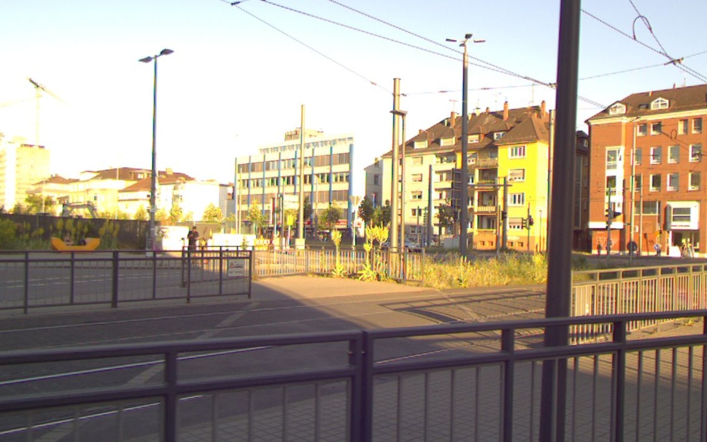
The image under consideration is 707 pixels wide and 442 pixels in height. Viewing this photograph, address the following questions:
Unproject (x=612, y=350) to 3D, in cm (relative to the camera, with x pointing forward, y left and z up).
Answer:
(725, -297, -144)

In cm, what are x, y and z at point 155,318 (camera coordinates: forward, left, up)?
(917, 289, -136)

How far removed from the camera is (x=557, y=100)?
10.2ft

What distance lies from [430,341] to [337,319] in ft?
6.53

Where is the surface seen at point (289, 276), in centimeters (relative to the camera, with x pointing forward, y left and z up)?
(1697, 175, -145)

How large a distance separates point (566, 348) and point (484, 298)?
584cm

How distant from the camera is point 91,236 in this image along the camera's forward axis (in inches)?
1598

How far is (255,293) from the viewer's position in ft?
41.5

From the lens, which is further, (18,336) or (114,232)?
(114,232)

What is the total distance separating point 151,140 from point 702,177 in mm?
68417

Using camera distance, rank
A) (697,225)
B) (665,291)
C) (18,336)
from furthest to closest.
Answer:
(697,225)
(665,291)
(18,336)

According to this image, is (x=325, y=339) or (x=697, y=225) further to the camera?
(x=697, y=225)

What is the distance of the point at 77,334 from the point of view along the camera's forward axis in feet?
25.7

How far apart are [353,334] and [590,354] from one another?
2897 mm

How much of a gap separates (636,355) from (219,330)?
508cm

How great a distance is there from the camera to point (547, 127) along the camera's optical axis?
3.09 m

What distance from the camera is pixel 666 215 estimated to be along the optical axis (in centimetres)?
7644

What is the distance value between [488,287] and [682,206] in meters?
69.9

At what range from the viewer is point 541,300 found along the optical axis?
315 cm

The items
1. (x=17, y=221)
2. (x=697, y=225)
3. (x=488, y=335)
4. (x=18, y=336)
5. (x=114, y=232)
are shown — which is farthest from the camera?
(x=697, y=225)

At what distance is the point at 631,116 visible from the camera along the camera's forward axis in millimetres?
80081

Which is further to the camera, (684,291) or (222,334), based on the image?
(684,291)

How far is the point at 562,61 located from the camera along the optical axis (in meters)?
3.15
